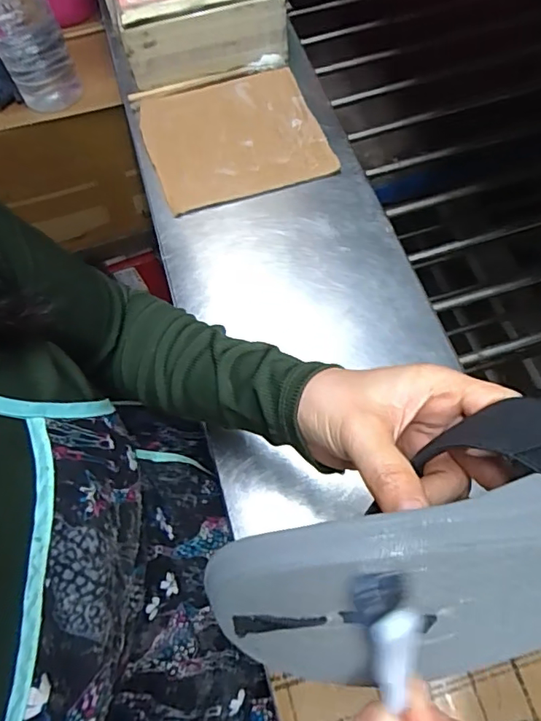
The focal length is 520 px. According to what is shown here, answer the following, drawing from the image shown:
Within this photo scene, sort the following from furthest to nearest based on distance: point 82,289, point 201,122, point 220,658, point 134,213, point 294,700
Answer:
point 134,213, point 201,122, point 220,658, point 294,700, point 82,289

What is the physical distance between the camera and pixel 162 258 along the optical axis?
21.03 inches

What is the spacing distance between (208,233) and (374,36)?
43.2cm

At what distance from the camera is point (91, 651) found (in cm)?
25.1

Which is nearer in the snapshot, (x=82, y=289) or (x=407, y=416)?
(x=407, y=416)

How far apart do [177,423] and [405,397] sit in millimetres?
296

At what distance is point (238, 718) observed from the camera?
0.428 metres

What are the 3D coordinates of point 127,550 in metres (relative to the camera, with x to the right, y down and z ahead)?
(-0.077, 0.102, 0.287)

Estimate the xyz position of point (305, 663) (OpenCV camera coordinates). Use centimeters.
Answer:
(1.5, 12.7, 22.5)

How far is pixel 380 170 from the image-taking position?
62.5cm

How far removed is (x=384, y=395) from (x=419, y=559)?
8.7 cm

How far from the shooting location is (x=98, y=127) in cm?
78.8

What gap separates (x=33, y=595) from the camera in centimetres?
23.2

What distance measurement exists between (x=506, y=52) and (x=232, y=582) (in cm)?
74.8

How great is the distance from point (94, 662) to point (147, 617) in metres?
0.149

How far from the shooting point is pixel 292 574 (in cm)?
18.9

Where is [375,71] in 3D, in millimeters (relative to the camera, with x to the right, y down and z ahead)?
(148, -407, 716)

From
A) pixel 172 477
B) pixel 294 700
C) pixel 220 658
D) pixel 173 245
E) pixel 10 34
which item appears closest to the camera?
pixel 294 700

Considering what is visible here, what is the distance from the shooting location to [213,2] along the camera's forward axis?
22.23 inches

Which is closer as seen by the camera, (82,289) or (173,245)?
(82,289)

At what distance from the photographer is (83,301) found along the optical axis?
1.125ft

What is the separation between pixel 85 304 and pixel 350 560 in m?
0.244

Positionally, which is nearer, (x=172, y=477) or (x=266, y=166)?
(x=172, y=477)
